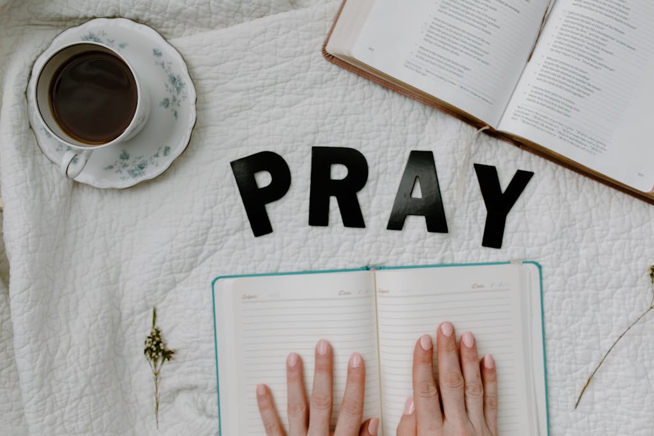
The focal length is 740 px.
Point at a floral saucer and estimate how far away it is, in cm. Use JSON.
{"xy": [162, 98], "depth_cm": 64.5}
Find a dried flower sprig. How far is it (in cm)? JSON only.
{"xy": [156, 357], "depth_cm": 66.9}
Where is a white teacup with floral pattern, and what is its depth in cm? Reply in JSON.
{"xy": [53, 126], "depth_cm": 60.3}
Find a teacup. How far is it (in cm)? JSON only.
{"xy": [89, 101], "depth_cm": 61.9}
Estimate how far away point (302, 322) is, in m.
0.65
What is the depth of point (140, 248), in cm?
67.4
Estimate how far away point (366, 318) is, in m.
0.65
